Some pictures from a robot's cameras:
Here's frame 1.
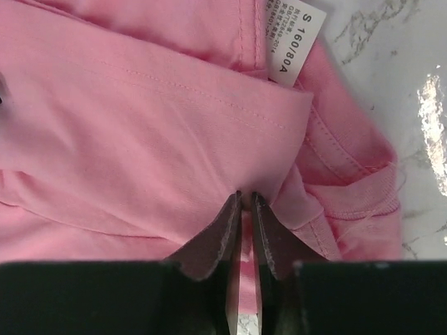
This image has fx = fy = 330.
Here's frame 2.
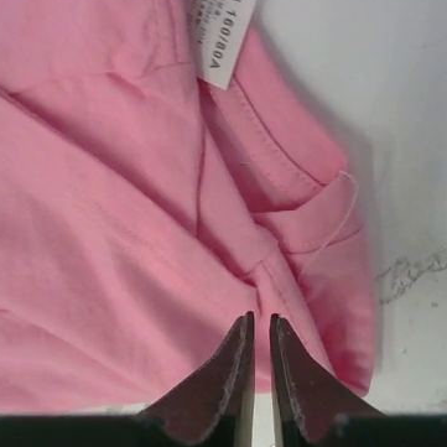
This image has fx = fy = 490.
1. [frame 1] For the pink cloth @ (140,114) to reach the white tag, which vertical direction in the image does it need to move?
up
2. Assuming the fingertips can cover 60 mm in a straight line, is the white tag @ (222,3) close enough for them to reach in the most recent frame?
no
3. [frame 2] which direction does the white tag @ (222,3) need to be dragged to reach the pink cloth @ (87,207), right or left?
left
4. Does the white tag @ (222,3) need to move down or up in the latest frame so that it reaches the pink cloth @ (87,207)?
down
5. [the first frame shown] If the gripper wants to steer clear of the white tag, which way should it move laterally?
left
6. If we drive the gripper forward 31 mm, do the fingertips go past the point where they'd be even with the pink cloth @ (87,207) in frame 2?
no
